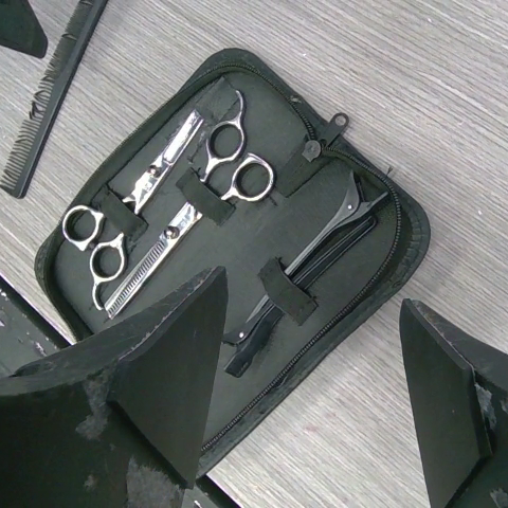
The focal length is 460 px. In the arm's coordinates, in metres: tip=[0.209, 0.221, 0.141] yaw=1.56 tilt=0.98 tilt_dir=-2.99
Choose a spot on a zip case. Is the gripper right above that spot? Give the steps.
Zip case: at (277, 209)
Where the gripper would land: (349, 302)
Offset right in the picture ≈ -0.049 m
Offset up in the picture ≈ 0.055 m
Picture right, in the arm's axes = (cos(yaw), sin(yaw)) = (cos(1.56), sin(1.56)) = (0.011, 1.000)
Picture up, in the arm's axes = (-sin(yaw), cos(yaw)) = (-1.000, 0.011)
Move = offset right × picture right + offset up × picture up = -0.049 × (0.011, 1.000) + 0.055 × (-1.000, 0.011) = (-0.056, -0.048) m
New position = tip + move = (0.209, 0.221) + (-0.056, -0.048) = (0.153, 0.173) m
Distance to move = √((-0.056)² + (-0.048)²) = 0.074 m
Lined up (within 0.02 m)? 0.074 ≥ 0.02, so no
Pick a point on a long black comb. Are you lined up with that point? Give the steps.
Long black comb: at (34, 131)
Where the gripper would land: (349, 302)
Offset right in the picture ≈ -0.237 m
Offset up in the picture ≈ 0.119 m
Picture right, in the arm's axes = (cos(yaw), sin(yaw)) = (cos(1.56), sin(1.56)) = (0.011, 1.000)
Picture up, in the arm's axes = (-sin(yaw), cos(yaw)) = (-1.000, 0.011)
Move = offset right × picture right + offset up × picture up = -0.237 × (0.011, 1.000) + 0.119 × (-1.000, 0.011) = (-0.122, -0.236) m
New position = tip + move = (0.209, 0.221) + (-0.122, -0.236) = (0.087, -0.015) m
Distance to move = √((-0.122)² + (-0.236)²) = 0.266 m
Lined up (within 0.02 m)? 0.266 ≥ 0.02, so no
